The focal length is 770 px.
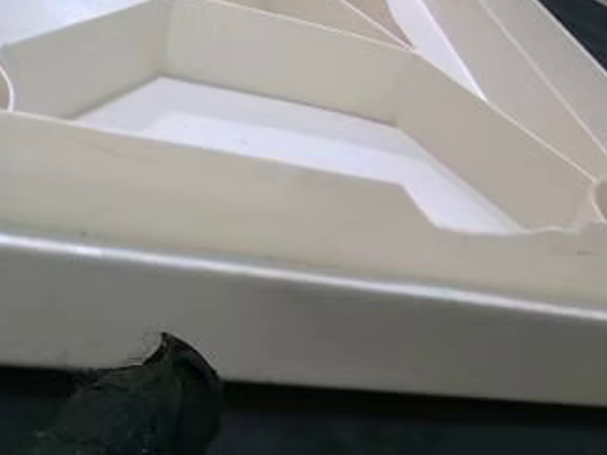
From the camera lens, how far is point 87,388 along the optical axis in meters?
0.085

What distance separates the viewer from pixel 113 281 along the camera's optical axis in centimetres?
14.3

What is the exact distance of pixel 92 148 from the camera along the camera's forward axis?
166mm

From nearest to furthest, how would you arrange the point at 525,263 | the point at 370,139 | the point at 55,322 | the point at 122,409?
the point at 122,409 < the point at 55,322 < the point at 525,263 < the point at 370,139

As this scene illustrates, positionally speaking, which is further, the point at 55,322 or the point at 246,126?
the point at 246,126

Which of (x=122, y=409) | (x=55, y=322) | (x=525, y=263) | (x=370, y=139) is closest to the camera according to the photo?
(x=122, y=409)

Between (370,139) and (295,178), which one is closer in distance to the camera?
(295,178)

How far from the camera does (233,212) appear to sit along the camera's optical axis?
180 millimetres

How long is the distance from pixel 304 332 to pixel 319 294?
11 millimetres

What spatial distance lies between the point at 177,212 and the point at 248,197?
0.016 m

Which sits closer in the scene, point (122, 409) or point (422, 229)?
point (122, 409)

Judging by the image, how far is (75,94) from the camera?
0.233m

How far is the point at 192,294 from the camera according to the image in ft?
0.484

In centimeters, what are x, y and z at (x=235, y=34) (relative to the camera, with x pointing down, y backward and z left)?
(-6.5, -27.2, 2.3)

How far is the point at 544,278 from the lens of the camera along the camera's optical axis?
20.9 cm

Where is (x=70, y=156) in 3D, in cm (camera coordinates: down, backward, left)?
(-1.4, -16.6, 4.8)

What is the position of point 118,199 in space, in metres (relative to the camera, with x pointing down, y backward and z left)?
(-0.006, -0.174, 0.040)

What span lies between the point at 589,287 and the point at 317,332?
0.098m

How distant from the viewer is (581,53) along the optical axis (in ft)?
1.103

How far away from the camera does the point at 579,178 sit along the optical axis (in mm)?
255

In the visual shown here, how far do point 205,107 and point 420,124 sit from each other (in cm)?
8.4

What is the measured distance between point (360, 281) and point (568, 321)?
0.166 ft

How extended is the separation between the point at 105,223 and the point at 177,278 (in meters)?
0.038
